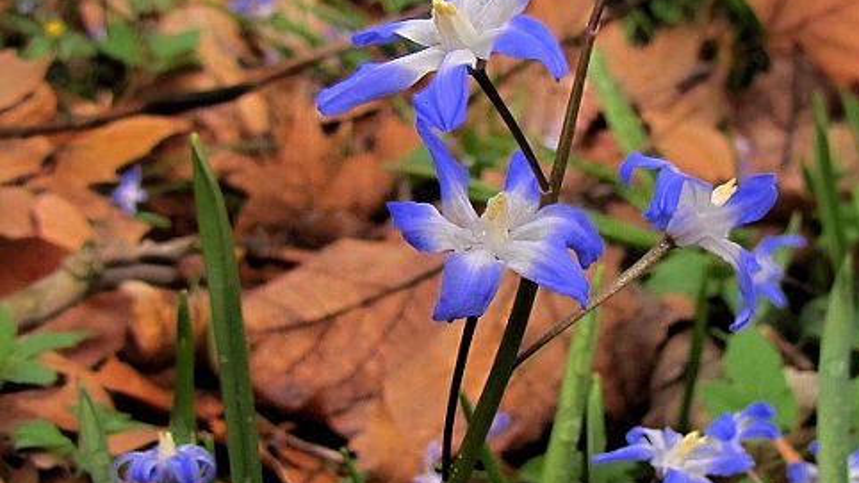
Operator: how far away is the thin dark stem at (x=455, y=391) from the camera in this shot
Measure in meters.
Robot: 0.204 meters.
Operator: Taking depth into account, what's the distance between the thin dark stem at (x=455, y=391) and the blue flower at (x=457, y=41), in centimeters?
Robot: 3.7 centimeters.
